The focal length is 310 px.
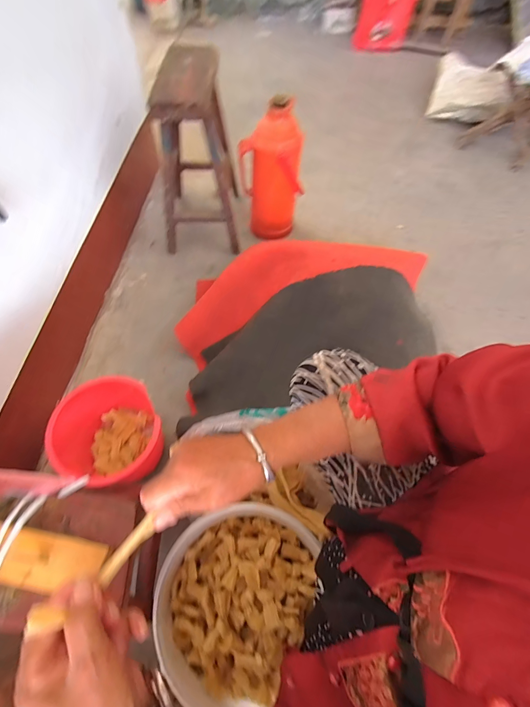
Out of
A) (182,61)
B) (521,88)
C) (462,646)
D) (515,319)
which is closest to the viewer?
(462,646)

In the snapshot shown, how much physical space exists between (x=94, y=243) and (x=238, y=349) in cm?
67.5

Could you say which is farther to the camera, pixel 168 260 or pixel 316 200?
pixel 316 200

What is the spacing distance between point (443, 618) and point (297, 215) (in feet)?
4.06

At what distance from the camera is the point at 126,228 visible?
1127 mm

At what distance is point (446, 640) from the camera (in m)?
0.17

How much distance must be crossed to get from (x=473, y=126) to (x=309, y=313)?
1.58m

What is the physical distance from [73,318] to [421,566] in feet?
3.63

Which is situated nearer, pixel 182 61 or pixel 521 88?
pixel 182 61

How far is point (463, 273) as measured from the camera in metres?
1.18

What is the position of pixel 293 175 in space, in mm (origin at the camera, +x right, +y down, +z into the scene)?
(82, -550, 1063)

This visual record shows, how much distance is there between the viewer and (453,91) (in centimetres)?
173.3

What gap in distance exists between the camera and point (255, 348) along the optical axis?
77.8cm

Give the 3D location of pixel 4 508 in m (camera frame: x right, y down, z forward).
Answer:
(-0.293, 0.174, 0.312)

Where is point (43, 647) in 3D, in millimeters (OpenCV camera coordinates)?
(-151, 201, 181)

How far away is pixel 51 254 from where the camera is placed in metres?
0.84

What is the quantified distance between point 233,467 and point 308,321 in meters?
0.56

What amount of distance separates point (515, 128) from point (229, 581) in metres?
2.12

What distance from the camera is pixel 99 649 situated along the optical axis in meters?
0.18

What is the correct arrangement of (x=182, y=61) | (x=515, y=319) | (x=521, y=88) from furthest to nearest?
(x=521, y=88)
(x=515, y=319)
(x=182, y=61)

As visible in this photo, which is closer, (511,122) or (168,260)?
(168,260)

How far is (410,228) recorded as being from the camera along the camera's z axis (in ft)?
4.16

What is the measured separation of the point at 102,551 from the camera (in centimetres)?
27.5
